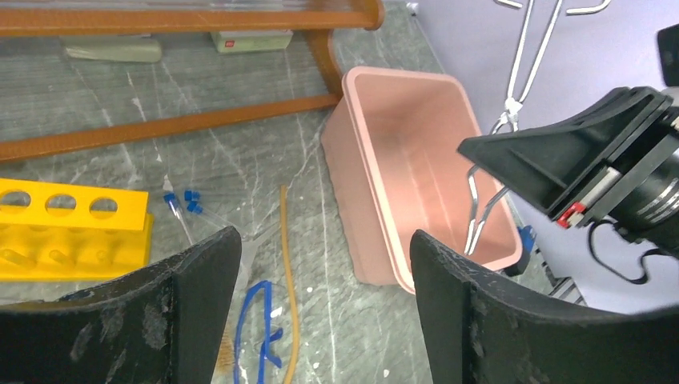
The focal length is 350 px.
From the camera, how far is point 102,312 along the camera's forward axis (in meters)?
0.063

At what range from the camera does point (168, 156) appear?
444mm

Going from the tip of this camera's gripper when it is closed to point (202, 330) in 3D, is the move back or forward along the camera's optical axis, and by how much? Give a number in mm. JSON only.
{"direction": "back", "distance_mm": 41}

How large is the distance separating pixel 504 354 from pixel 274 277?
16.31 inches

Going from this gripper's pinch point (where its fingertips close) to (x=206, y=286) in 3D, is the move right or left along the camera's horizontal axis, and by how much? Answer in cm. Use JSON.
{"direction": "left", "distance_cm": 3.6}

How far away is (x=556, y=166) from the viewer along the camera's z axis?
0.247 m

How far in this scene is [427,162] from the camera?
591 millimetres

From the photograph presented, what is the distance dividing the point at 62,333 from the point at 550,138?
11.01 inches

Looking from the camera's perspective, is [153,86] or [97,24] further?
[153,86]

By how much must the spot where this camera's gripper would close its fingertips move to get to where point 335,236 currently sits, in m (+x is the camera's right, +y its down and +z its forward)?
(0.001, 0.045, 0.364)

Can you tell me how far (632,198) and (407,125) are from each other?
405 millimetres

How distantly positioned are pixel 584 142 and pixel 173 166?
0.436 m

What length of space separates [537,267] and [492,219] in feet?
0.997

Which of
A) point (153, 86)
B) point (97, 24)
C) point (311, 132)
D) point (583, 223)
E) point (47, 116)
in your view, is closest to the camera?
point (583, 223)

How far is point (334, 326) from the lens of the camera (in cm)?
46.8

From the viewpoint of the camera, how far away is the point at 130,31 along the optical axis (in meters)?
0.313

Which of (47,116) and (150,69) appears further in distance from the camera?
(150,69)

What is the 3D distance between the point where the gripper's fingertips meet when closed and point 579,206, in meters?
0.189

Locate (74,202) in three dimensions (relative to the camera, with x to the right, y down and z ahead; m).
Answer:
(-0.274, 0.009, 0.355)

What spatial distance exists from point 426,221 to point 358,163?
0.718ft

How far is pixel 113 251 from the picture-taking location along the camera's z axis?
0.371m

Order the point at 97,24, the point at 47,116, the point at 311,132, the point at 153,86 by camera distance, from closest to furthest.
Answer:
the point at 97,24
the point at 47,116
the point at 153,86
the point at 311,132

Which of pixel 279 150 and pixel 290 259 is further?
pixel 279 150

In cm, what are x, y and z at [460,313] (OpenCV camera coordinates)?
(3.1, 3.0, 8.8)

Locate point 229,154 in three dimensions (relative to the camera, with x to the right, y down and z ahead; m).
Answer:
(-0.152, -0.055, 0.482)

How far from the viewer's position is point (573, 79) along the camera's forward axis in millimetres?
610

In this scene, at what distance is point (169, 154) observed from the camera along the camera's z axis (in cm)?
44.6
